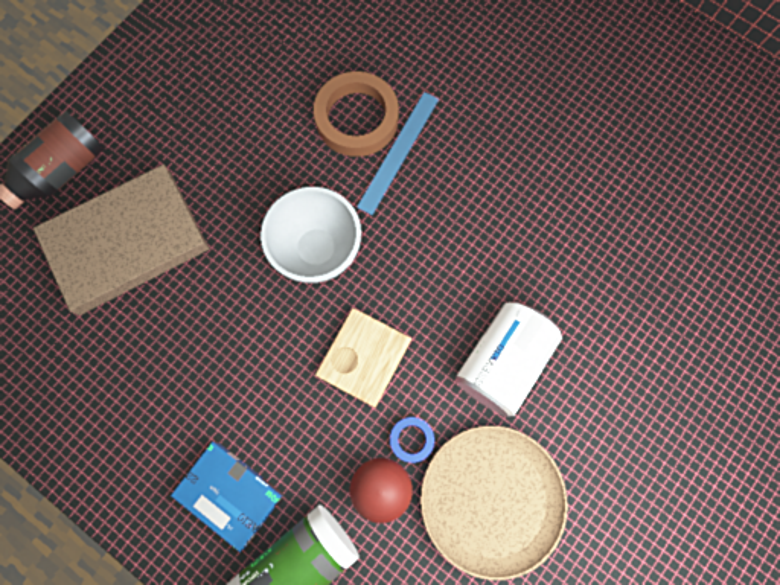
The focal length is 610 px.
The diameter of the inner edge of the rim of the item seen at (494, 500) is 6.0 in.
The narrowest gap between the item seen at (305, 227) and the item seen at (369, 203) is 1.3 in.
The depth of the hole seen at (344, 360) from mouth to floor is 0.4 in.
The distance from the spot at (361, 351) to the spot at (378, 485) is 6.1 in.
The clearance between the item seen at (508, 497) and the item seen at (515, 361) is 0.5 in.
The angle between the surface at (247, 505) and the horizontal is 0°.
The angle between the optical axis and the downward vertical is 14°.
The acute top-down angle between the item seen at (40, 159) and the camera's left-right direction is 47°.
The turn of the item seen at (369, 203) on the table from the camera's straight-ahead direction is 28°.
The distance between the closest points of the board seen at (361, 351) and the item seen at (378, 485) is 2.2 in.
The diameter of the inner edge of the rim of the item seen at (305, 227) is 4.1 in.
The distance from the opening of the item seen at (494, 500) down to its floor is 0.7 in.
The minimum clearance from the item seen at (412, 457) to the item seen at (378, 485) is 0.3 in.
